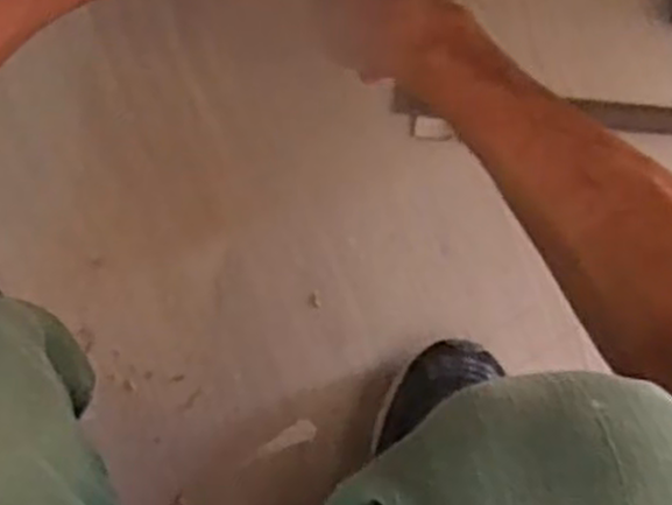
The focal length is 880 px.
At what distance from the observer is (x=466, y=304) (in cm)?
60.0

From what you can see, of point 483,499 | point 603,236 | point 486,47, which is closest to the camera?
point 483,499

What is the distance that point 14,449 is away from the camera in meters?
0.252

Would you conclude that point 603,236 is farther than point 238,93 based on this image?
No

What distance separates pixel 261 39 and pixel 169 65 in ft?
0.208

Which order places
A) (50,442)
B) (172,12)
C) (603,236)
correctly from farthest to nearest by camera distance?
(172,12) → (603,236) → (50,442)

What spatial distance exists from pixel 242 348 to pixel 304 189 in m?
0.114

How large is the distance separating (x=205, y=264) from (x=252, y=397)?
96mm

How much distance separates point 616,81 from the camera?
1.925ft

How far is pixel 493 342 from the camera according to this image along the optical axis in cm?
59.9

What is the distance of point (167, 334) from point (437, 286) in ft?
0.604

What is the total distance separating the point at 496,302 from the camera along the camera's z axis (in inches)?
23.63

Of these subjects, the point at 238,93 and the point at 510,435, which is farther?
the point at 238,93

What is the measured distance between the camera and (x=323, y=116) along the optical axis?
1.919ft

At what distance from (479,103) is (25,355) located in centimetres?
21.0

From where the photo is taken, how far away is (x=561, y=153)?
0.349 metres

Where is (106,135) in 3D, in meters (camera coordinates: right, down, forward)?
(-0.151, -0.077, 0.577)

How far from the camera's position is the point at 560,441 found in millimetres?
190

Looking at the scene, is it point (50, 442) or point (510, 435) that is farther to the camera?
point (50, 442)

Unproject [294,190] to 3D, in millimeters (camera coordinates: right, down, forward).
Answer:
(-28, -41, 586)

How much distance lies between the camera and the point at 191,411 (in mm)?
597

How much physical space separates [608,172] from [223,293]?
315 mm

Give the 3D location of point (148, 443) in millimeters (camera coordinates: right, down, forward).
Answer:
(-126, 128, 597)
